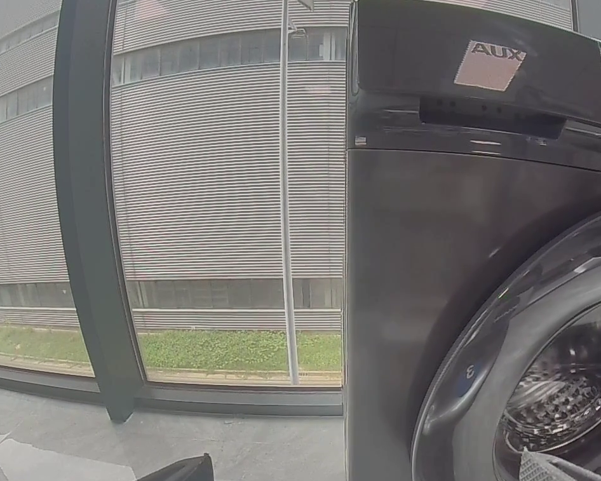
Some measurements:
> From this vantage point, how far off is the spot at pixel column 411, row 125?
22.4 centimeters
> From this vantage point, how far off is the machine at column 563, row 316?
21.1 centimeters
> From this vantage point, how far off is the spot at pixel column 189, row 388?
104.0 centimeters
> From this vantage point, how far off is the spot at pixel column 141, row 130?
92.5 centimeters
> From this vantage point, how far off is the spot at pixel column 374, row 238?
24.2 centimeters
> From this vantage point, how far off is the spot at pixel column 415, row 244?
23.8 centimeters
